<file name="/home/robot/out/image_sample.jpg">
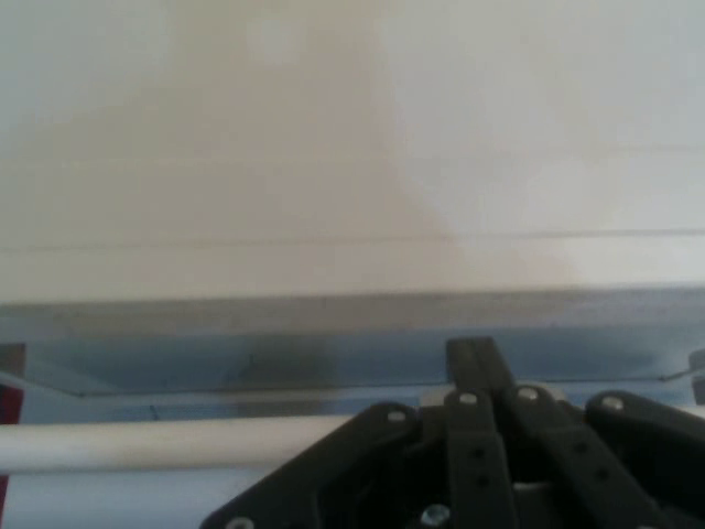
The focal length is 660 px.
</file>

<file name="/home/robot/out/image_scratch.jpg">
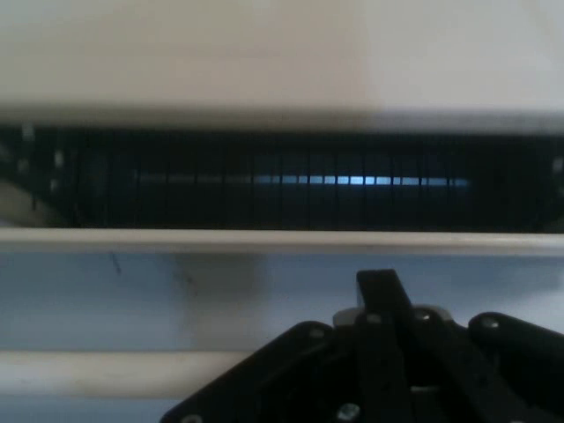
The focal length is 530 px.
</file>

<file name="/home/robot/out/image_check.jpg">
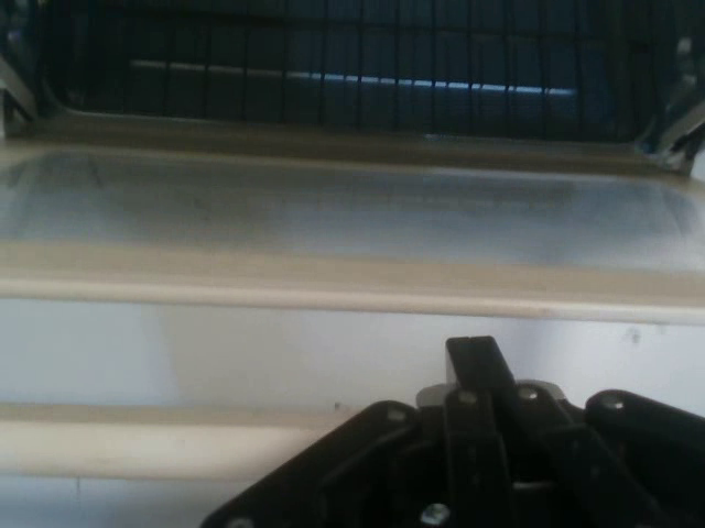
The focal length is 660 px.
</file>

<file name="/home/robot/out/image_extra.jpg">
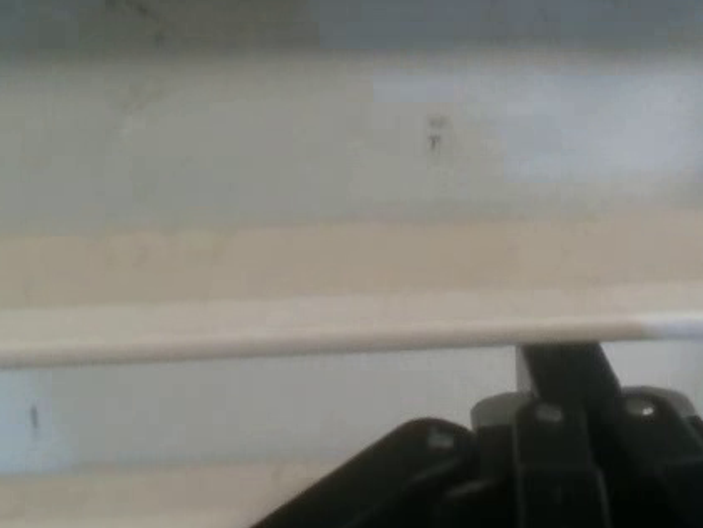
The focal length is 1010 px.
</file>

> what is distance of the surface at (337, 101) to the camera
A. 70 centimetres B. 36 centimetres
B. 36 centimetres
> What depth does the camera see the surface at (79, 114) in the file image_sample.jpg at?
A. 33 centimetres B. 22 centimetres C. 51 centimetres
B. 22 centimetres
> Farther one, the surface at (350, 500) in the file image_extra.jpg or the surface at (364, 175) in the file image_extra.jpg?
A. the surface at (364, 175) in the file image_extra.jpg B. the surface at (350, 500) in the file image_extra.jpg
A. the surface at (364, 175) in the file image_extra.jpg
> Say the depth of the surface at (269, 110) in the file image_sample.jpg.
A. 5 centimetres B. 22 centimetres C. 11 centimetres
B. 22 centimetres
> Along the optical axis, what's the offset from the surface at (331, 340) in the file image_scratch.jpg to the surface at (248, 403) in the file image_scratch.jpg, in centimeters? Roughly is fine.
-2 centimetres
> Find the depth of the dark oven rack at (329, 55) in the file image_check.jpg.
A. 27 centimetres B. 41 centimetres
B. 41 centimetres
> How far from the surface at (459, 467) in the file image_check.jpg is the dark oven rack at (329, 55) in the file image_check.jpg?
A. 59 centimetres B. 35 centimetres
B. 35 centimetres
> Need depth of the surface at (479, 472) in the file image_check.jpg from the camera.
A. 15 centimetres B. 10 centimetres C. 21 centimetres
B. 10 centimetres
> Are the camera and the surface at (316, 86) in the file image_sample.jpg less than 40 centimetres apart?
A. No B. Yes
B. Yes
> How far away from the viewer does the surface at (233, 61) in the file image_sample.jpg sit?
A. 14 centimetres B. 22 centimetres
B. 22 centimetres
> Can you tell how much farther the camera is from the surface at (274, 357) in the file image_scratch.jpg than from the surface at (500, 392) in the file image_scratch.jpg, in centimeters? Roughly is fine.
2 centimetres
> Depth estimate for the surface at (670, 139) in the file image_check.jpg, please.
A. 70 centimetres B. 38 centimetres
B. 38 centimetres
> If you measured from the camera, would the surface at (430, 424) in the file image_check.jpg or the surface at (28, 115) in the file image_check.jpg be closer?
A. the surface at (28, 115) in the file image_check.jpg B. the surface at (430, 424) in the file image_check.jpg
B. the surface at (430, 424) in the file image_check.jpg
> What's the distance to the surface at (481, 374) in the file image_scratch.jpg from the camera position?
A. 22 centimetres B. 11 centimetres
B. 11 centimetres
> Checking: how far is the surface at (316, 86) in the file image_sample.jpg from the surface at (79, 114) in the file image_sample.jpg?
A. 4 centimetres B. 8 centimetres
B. 8 centimetres
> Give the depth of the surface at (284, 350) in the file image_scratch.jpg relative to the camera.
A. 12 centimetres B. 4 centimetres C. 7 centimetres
A. 12 centimetres
